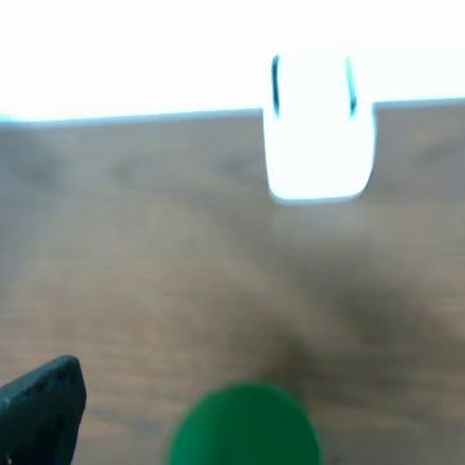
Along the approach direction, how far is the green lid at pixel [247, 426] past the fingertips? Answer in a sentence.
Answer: In the pointing direction, the distance still to close between the jaws and the green lid at pixel [247, 426] is 0.058 m.
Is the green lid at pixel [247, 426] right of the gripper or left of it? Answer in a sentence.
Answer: The lateral correction needed for the green lid at pixel [247, 426] is to the left.
